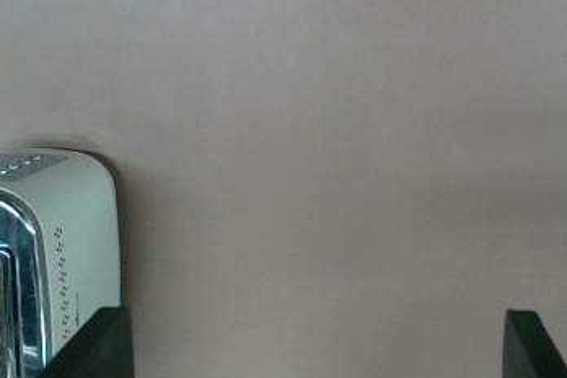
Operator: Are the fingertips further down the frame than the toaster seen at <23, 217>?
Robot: yes
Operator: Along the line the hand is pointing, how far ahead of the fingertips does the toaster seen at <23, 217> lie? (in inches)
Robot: 13.1 in
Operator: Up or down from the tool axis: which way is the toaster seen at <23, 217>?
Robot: down
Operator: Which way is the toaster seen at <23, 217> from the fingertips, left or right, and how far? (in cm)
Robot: left: 25.7 cm
